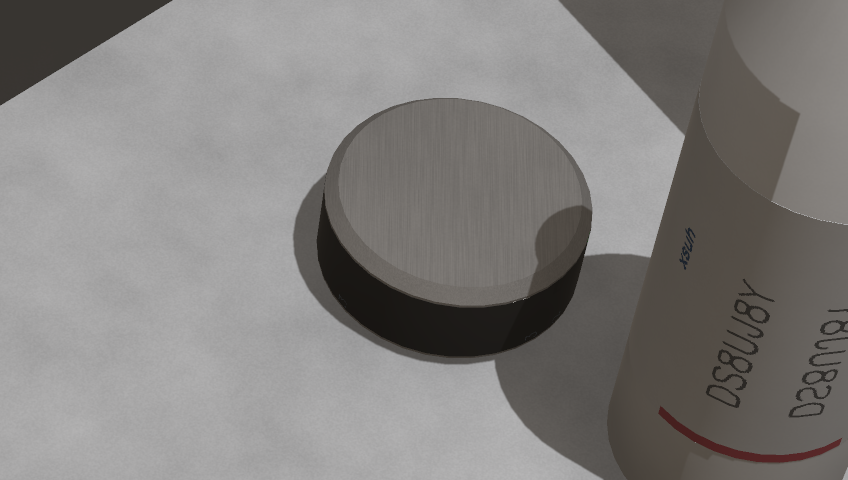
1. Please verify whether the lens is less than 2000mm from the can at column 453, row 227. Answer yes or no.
yes
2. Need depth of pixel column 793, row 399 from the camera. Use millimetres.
823mm
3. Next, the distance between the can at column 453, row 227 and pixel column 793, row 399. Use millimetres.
130mm
